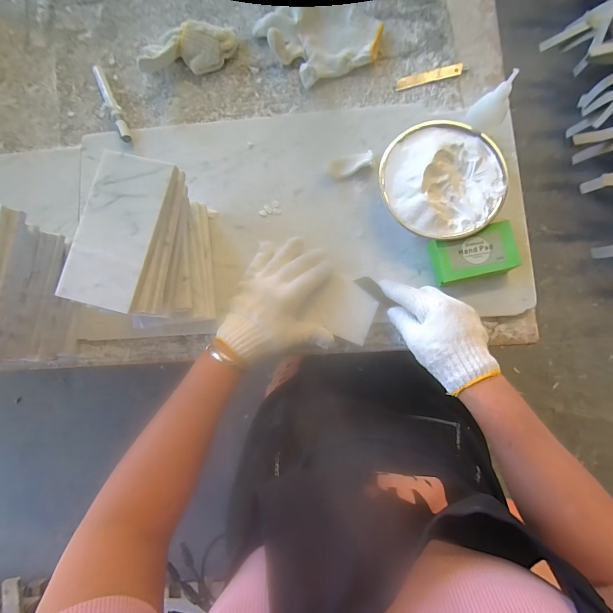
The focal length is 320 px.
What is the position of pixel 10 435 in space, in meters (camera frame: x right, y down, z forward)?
(-1.065, 0.467, 1.135)

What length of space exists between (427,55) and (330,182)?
0.782ft

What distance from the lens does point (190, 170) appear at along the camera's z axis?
459 millimetres

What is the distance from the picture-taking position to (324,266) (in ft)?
1.344

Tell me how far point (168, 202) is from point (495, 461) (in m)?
0.407

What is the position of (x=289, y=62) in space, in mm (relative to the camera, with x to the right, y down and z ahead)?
(-25, -352, 478)

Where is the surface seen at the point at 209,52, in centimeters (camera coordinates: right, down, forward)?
(-13.7, -35.6, 46.5)

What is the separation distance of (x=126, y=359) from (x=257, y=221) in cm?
26.1

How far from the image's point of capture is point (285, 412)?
490mm

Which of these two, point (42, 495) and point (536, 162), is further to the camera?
point (536, 162)

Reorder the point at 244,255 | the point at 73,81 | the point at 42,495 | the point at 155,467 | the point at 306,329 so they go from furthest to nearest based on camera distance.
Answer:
1. the point at 42,495
2. the point at 73,81
3. the point at 244,255
4. the point at 306,329
5. the point at 155,467

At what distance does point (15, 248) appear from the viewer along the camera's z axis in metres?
0.346

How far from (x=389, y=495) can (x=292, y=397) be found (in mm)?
289

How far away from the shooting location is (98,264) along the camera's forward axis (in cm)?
30.9

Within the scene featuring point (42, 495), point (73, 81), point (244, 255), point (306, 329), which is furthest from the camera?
point (42, 495)

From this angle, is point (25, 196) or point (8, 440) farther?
point (8, 440)

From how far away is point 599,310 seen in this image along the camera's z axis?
1245mm

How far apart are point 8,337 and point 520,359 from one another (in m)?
1.504

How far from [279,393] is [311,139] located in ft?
1.293

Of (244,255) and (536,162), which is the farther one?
(536,162)

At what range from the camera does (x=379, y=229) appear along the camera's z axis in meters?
0.429

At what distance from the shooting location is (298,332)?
385 millimetres

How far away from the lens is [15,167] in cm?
47.9
